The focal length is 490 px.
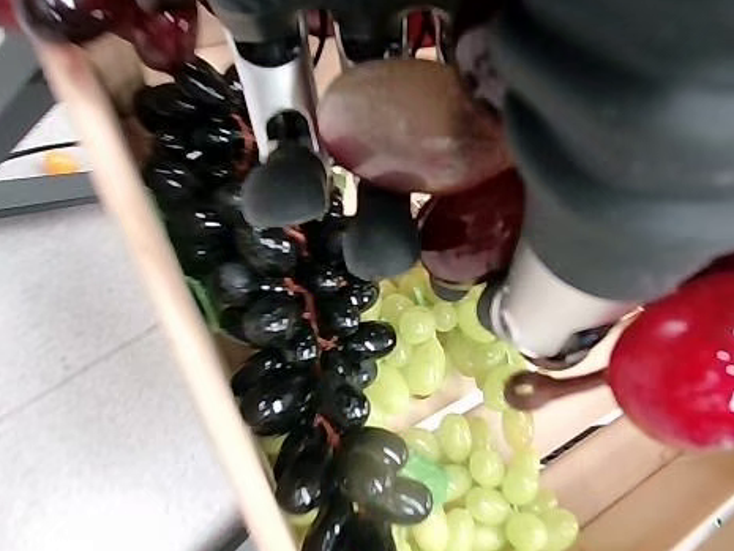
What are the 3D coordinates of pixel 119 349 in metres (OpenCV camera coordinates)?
(-0.391, 0.122, 0.845)

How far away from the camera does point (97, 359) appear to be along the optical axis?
2.701ft

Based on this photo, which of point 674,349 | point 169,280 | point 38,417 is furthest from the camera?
point 38,417

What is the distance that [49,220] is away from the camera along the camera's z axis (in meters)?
0.813

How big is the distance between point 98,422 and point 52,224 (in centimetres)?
30.5

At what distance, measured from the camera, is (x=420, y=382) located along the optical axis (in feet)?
0.768

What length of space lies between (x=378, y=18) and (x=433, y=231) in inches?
2.10

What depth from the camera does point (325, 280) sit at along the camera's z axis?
7.50 inches

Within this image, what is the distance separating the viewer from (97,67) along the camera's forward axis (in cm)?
17.5

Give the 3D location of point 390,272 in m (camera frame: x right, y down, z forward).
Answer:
(0.006, -0.001, 0.127)

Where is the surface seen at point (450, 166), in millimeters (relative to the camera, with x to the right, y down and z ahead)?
(17, -22, 100)

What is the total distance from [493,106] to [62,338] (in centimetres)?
86.7

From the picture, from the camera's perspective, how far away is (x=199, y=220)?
18.3 centimetres

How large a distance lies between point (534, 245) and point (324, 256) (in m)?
0.127

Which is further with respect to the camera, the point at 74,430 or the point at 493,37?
the point at 74,430

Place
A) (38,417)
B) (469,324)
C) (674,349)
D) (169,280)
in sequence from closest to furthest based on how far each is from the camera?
(674,349) → (169,280) → (469,324) → (38,417)

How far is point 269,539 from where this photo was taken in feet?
0.529

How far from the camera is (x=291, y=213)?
0.118 meters

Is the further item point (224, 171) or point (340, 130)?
point (224, 171)

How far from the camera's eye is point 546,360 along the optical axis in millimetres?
104

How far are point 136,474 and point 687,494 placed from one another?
2.663ft

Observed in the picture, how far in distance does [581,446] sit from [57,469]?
30.22 inches

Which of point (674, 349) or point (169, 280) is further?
point (169, 280)
